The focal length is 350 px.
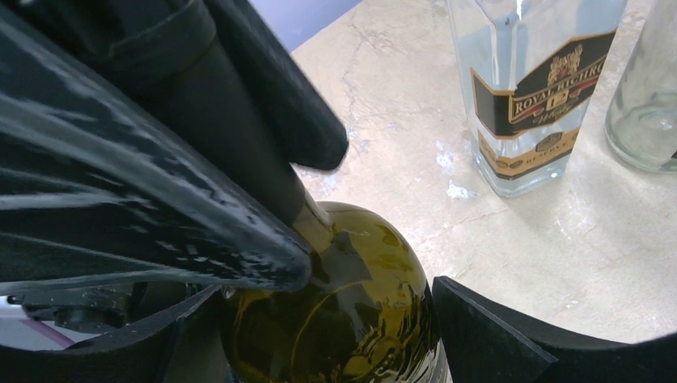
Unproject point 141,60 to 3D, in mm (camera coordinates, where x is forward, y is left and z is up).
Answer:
(48, 27, 18)

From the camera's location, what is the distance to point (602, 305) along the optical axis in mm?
245

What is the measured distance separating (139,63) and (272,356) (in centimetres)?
7.7

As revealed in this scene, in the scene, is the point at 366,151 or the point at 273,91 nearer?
the point at 273,91

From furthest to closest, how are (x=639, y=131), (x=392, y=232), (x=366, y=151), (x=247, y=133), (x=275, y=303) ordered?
(x=366, y=151) → (x=639, y=131) → (x=392, y=232) → (x=275, y=303) → (x=247, y=133)

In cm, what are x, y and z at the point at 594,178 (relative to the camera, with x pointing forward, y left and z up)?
(28.2, -21.0, 1.0)

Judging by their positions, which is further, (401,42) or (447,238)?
(401,42)

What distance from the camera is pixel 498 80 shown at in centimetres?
17.8

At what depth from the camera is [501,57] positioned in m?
0.164

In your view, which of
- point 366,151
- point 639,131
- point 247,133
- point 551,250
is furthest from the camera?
point 366,151

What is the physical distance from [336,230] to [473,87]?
0.521 ft

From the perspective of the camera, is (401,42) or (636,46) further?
(401,42)

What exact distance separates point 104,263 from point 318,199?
31.8cm

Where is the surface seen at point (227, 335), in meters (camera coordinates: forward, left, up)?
(0.103, 0.033, -0.043)

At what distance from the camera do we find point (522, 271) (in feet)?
0.901

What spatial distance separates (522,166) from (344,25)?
0.337m

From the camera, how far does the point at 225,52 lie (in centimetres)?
6.0

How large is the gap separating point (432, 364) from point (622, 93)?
0.245 metres

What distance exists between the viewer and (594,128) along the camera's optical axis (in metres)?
0.299

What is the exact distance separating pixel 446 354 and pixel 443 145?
0.830 feet

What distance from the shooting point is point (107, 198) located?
5.1 centimetres

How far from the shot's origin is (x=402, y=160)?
360 mm

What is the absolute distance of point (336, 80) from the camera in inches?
17.58
